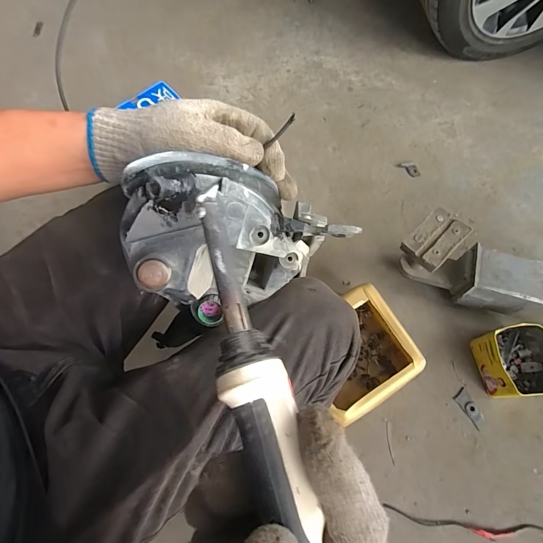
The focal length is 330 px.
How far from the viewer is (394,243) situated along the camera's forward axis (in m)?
0.791

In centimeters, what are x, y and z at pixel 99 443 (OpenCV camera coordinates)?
(-14.0, 14.4, 29.0)

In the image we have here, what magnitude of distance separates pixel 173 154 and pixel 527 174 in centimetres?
103.8

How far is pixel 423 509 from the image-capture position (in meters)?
0.588

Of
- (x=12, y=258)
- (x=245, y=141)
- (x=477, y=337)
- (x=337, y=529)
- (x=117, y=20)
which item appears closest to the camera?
(x=337, y=529)

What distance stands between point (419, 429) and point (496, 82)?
42.36 inches

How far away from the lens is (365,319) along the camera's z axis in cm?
71.8

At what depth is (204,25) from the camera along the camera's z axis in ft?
3.866

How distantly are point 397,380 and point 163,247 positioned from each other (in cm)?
52.0

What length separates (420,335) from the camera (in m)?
0.711

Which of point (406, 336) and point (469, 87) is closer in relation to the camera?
point (406, 336)

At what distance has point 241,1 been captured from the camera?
118.2 cm

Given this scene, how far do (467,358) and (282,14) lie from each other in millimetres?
1248

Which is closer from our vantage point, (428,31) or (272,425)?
(272,425)

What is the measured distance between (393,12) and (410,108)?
0.453 m

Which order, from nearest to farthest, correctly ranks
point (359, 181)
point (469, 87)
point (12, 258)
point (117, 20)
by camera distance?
point (12, 258) → point (359, 181) → point (469, 87) → point (117, 20)

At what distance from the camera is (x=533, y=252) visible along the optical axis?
0.758 meters

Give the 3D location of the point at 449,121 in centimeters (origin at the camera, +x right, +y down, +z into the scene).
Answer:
(53.3, -44.5, 92.9)

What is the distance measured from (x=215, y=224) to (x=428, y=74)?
45.79 inches

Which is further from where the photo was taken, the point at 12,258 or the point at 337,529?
the point at 12,258

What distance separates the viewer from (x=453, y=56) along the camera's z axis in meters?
1.007

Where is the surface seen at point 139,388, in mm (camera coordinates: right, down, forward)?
(-113, 103, 303)

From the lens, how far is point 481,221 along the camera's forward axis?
2.647ft
